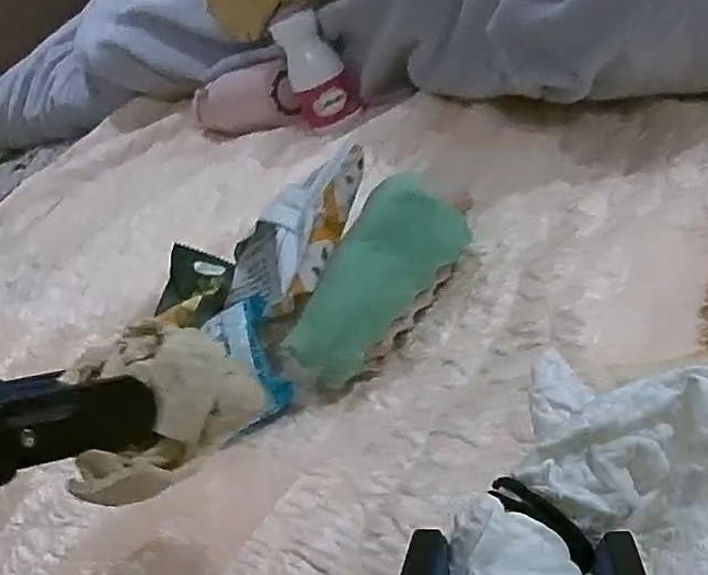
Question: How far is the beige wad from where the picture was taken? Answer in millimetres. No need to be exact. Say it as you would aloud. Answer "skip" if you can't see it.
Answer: one hundred ninety-two millimetres

